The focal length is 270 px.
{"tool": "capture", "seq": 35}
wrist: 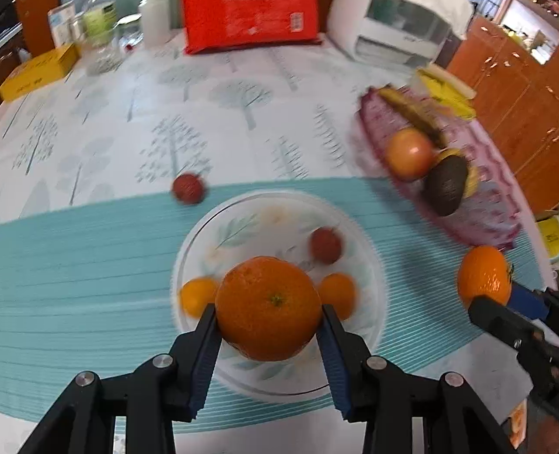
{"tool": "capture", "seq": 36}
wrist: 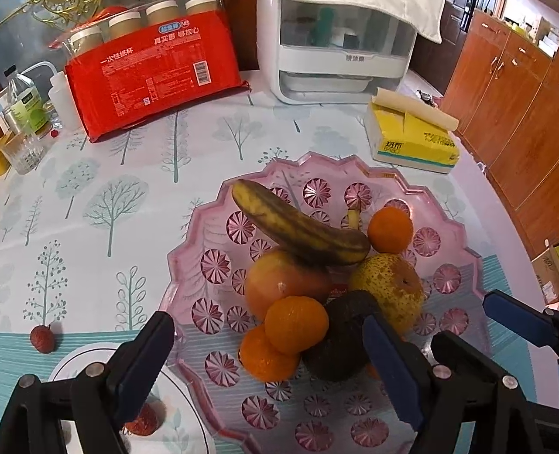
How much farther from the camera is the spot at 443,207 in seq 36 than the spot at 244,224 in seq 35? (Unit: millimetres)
67 mm

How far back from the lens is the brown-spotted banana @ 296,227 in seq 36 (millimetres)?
About 185 mm

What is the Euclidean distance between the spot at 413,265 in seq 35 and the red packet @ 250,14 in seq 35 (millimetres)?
About 486 mm

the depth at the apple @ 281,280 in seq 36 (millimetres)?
About 189 mm

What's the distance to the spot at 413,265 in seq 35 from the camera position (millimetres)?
About 270 mm

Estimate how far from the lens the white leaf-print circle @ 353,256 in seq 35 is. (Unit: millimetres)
About 261 mm

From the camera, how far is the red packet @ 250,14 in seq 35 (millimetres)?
About 375 mm

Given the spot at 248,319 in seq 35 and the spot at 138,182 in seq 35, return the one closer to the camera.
The spot at 248,319 in seq 35

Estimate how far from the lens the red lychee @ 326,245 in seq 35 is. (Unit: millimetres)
About 235 mm

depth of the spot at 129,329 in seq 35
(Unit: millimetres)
About 189 mm

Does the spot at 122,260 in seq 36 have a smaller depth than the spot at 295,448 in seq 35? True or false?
False

